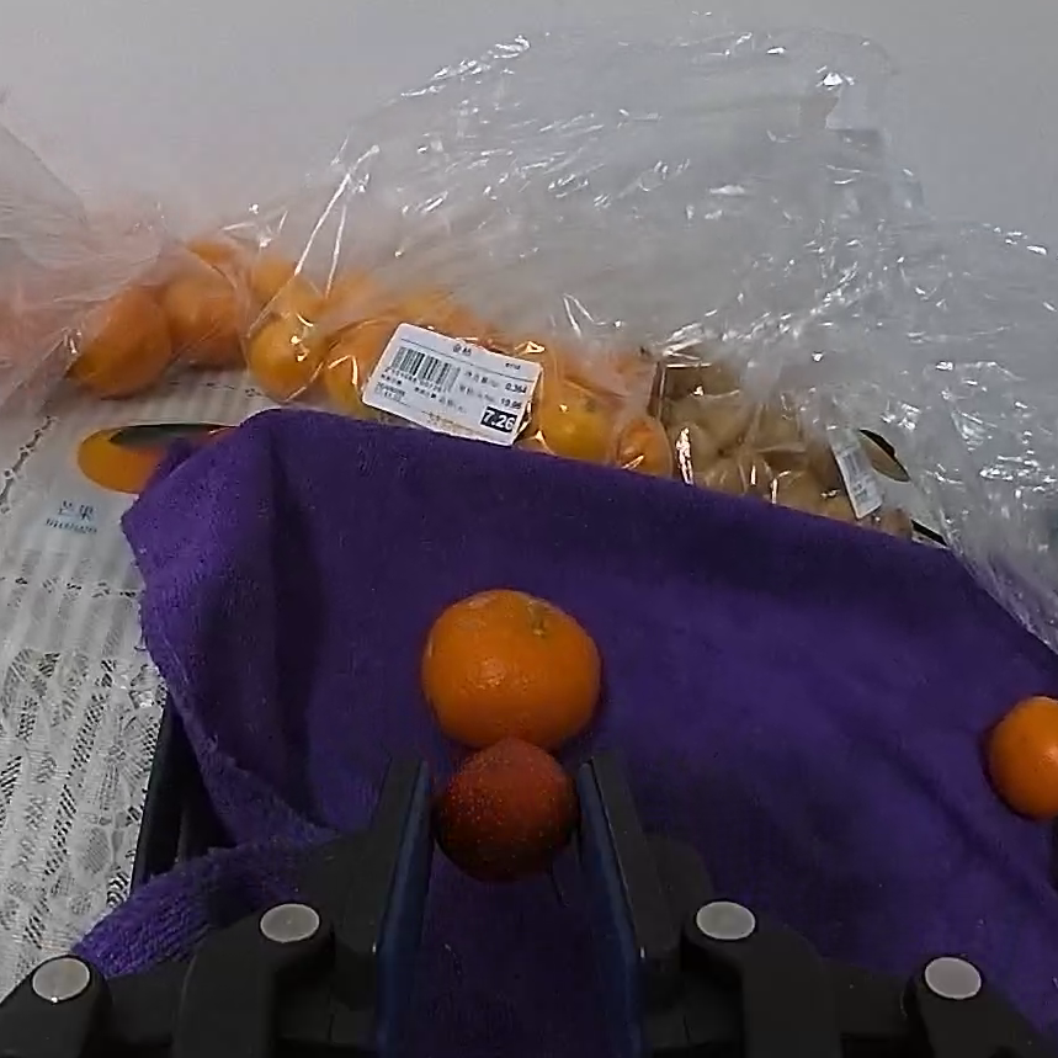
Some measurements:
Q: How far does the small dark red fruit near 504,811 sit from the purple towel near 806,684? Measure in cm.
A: Approximately 15.9 cm.
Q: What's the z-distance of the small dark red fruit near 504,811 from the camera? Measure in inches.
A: Approximately 4.3 in.
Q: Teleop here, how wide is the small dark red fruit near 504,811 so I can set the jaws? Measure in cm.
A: Approximately 2.0 cm.
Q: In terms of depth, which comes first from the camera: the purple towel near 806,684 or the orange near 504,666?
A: The orange.
